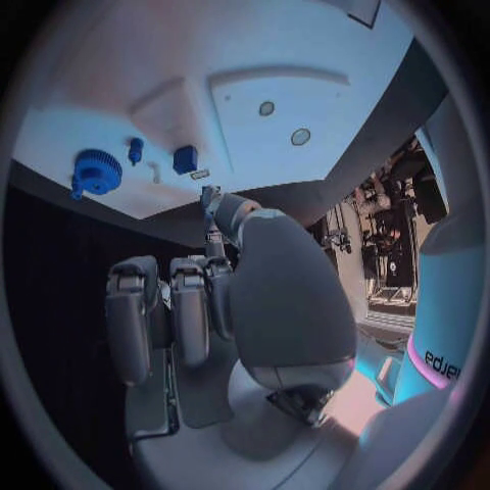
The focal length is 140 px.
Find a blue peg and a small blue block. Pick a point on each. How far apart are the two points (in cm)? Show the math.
Blue peg: at (135, 150), depth ≈ 9.3 cm
Small blue block: at (185, 157), depth ≈ 11.3 cm
Difference across the image ≈ 4.7 cm
Depth difference = 11.3 − 9.3 = 2.0 cm
Total distance = √(difference across the image² + depth difference²) = √(4.7² + 2.0²) = 5.1 cm
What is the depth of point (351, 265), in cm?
217.5
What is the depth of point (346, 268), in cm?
219.1
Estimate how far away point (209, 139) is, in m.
0.116
